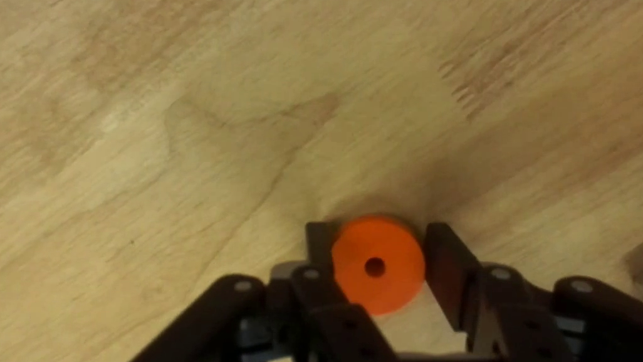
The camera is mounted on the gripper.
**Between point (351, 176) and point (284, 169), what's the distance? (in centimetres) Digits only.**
2.5

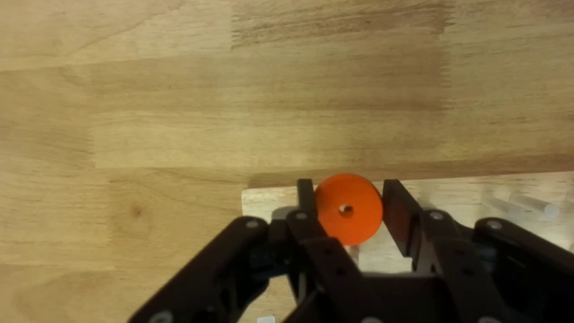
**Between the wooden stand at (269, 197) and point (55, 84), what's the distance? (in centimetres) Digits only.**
18.7

